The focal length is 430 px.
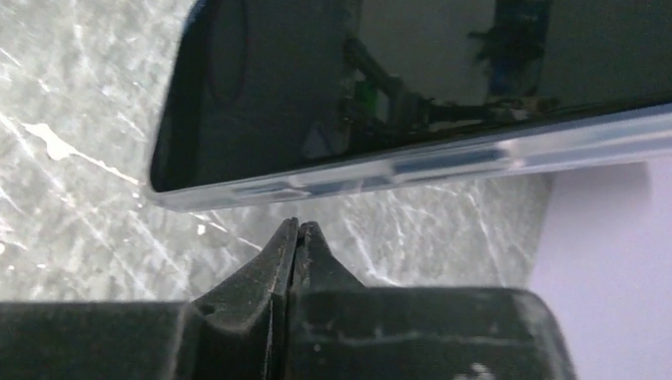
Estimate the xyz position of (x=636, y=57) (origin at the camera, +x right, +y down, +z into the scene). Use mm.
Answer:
(36, -16, 52)

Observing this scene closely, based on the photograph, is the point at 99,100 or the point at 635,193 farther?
the point at 635,193

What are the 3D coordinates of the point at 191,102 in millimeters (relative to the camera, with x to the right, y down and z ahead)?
(-40, -24, 116)

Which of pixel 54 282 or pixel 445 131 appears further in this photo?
pixel 54 282

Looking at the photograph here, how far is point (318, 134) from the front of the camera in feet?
0.265

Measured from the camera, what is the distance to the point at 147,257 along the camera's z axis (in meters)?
0.341

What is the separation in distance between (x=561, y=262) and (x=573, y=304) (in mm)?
61

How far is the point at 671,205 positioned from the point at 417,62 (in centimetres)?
61.1

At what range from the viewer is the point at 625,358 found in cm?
49.5

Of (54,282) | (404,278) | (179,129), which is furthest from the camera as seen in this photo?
(404,278)

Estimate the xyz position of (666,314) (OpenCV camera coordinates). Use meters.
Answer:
(0.360, 0.136, 0.487)

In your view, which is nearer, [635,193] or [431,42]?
[431,42]

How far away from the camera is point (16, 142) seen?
0.297m

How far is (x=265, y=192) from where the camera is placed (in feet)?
0.298

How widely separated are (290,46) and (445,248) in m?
0.469

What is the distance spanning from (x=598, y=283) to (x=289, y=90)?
23.27 inches

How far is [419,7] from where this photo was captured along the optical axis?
7.6 centimetres

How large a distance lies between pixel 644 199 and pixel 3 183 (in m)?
0.685

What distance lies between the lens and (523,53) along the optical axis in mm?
61

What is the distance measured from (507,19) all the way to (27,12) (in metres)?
0.367

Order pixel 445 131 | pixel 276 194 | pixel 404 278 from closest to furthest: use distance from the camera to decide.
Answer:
1. pixel 445 131
2. pixel 276 194
3. pixel 404 278

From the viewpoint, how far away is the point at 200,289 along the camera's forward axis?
363 millimetres

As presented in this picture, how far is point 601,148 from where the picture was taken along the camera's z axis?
0.188 feet
